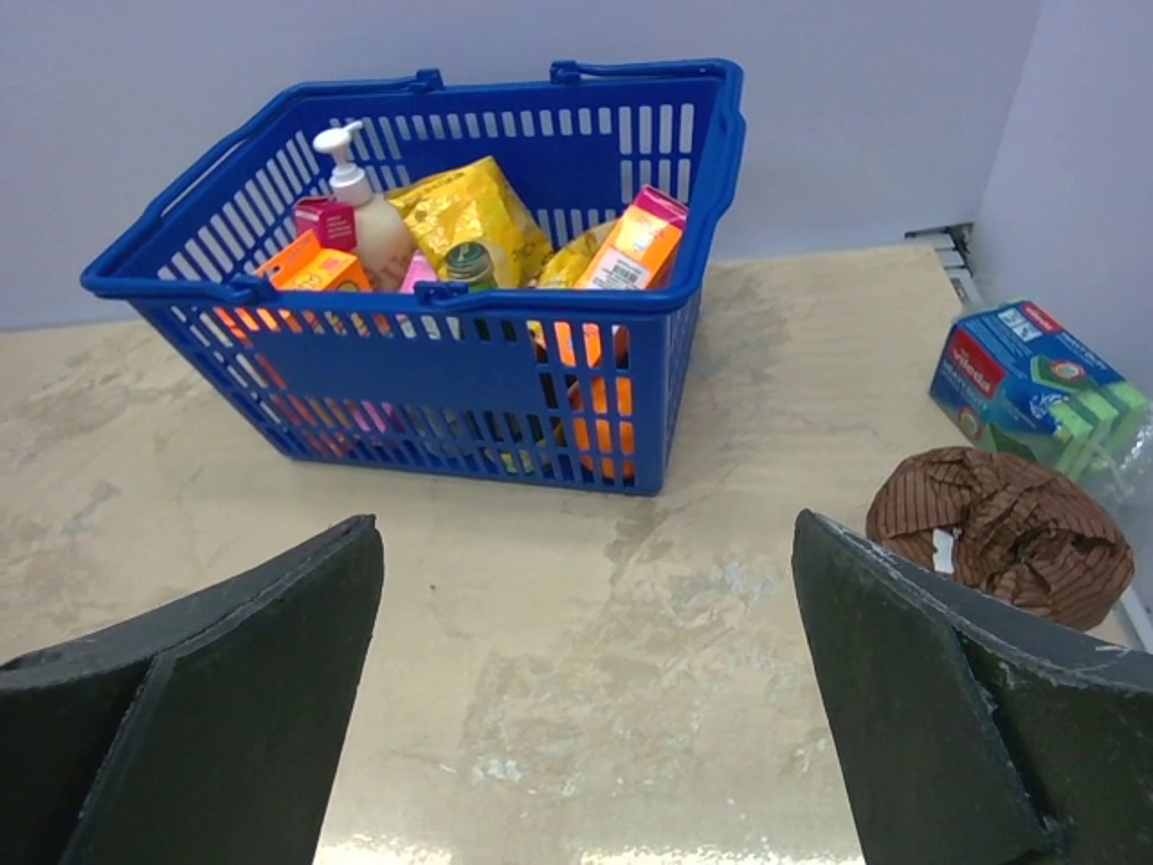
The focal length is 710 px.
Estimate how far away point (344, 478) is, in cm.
58.0
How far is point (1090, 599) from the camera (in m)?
0.305
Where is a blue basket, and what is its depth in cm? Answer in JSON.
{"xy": [435, 382], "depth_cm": 46.0}
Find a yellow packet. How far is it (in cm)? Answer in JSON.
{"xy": [458, 206], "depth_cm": 55.0}
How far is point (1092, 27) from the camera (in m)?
0.484
